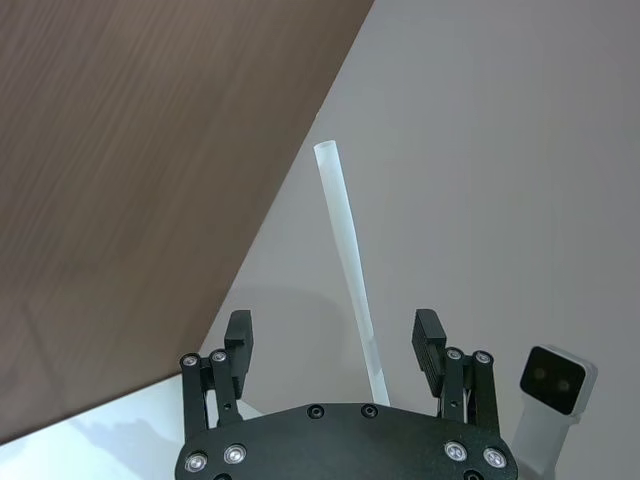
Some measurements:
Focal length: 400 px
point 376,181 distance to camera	0.752 m
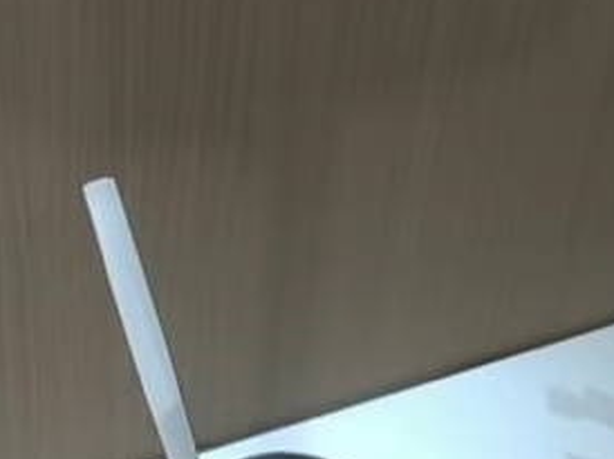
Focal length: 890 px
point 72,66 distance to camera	0.363 m
